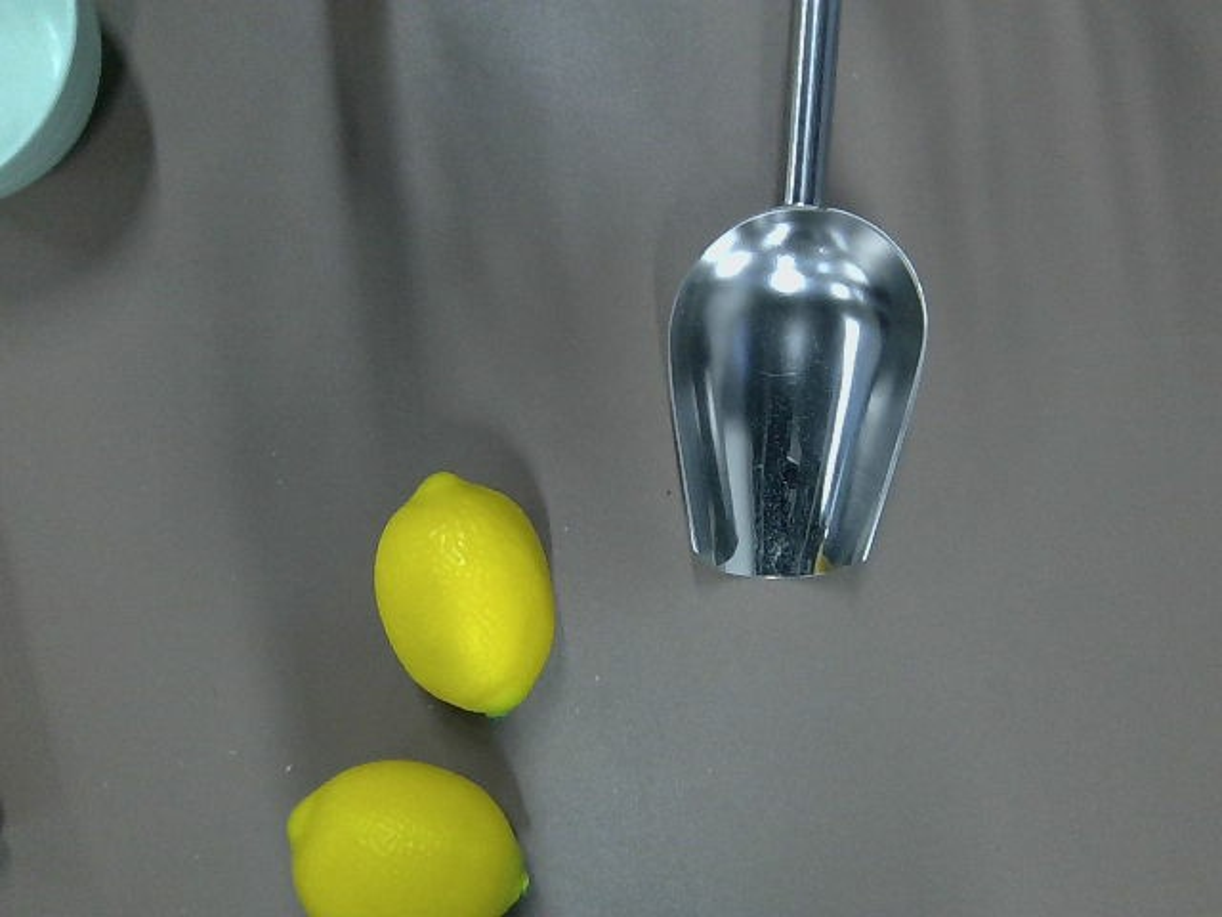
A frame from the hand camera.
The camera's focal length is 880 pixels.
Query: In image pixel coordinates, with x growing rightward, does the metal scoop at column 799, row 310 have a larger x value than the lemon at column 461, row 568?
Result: yes
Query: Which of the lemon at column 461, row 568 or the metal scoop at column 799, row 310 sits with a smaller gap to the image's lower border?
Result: the lemon
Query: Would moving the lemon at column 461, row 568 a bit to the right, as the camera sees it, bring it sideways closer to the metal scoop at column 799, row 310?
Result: yes
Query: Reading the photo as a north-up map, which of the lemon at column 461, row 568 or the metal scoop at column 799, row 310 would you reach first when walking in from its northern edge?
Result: the metal scoop
